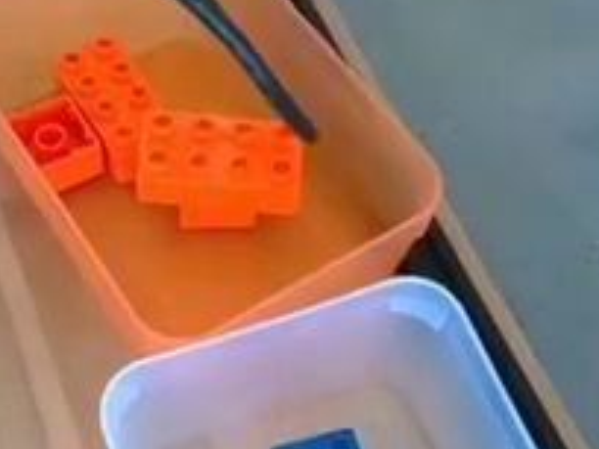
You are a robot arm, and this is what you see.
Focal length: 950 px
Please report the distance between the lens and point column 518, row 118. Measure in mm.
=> 1520mm
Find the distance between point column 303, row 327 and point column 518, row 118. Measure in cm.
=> 125cm
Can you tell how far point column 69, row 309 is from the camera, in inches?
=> 15in
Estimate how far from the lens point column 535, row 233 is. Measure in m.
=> 1.41m
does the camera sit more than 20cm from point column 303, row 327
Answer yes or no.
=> yes
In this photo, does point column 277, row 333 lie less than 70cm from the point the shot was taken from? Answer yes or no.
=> yes
